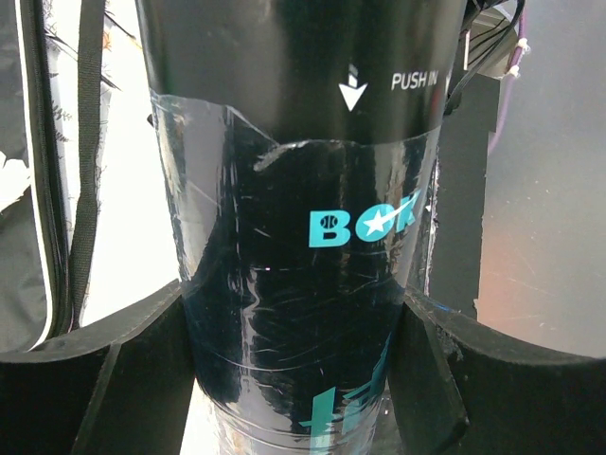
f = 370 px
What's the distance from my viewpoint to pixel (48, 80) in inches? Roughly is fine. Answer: 13
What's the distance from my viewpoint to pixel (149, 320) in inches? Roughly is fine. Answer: 4
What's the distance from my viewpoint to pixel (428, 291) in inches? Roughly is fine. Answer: 14
